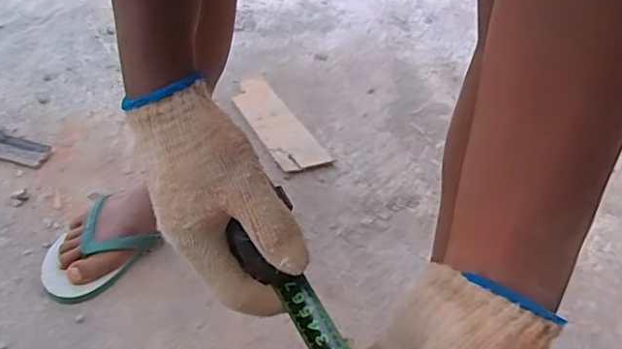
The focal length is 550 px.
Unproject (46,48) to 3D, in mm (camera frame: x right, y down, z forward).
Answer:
(-576, -276, 1111)

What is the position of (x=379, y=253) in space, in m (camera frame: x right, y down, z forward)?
(0.101, 0.120, 0.883)

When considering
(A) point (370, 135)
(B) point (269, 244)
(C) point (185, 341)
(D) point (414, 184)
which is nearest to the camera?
(B) point (269, 244)

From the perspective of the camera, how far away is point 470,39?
134.7cm

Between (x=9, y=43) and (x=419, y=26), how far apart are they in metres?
0.989

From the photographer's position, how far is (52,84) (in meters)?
1.038

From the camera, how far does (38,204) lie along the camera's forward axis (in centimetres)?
79.1

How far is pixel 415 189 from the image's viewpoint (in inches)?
37.34

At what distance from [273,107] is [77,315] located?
0.583 metres

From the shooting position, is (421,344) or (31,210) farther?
(31,210)

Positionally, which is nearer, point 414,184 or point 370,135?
point 414,184

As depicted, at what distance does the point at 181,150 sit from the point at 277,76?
3.008ft

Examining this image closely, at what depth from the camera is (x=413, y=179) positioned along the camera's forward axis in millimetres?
970

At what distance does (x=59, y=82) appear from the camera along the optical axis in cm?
104.6

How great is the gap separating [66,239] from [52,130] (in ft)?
0.950

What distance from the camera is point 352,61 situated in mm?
1292

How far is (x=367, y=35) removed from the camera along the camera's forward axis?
1.373m

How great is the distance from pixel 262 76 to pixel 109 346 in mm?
697

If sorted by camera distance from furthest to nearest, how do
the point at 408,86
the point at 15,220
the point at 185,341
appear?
the point at 408,86 → the point at 15,220 → the point at 185,341

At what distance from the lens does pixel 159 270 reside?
0.710 m

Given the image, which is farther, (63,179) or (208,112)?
(63,179)

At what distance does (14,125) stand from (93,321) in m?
0.469

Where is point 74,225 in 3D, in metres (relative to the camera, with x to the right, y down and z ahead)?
(-0.344, 0.076, 0.760)
